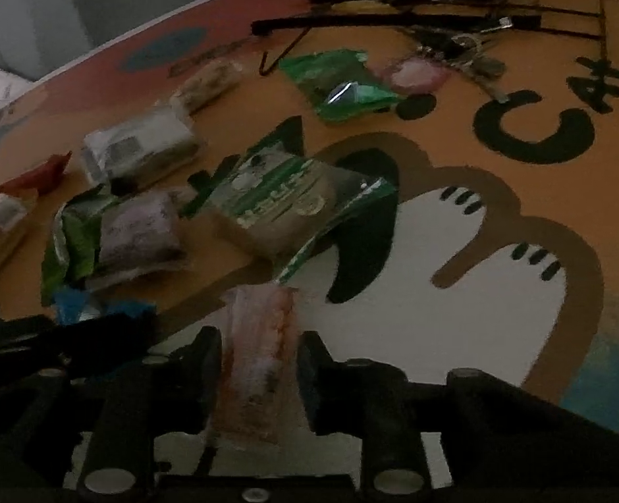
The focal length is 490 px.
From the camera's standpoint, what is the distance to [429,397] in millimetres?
90

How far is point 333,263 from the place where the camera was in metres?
0.206

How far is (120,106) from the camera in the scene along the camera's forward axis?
377mm

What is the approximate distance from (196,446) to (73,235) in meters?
0.121

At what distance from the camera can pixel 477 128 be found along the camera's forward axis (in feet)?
0.800

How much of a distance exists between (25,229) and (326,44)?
0.253 m

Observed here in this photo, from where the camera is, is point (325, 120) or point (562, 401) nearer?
point (562, 401)

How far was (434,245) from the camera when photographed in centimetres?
19.9

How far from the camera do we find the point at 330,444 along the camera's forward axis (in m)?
0.152

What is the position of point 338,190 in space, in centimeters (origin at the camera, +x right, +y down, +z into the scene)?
(1.2, -2.5, 20.6)

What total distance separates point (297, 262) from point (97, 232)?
0.326ft

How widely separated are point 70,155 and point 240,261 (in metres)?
0.188

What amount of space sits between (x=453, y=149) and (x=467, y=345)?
11.1cm

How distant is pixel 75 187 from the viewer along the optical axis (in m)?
0.303

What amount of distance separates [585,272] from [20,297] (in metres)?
0.277

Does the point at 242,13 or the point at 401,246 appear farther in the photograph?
the point at 242,13

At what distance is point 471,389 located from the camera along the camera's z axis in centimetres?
8.7

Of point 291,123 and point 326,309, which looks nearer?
point 326,309

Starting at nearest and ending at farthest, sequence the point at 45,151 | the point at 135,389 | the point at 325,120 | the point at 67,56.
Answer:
1. the point at 135,389
2. the point at 325,120
3. the point at 45,151
4. the point at 67,56

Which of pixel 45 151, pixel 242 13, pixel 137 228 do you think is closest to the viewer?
pixel 137 228

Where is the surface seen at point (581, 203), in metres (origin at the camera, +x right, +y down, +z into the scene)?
(0.121, -0.019, 0.194)

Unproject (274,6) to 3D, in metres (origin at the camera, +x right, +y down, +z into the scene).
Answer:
(-0.031, -0.244, 0.449)

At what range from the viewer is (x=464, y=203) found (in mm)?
211
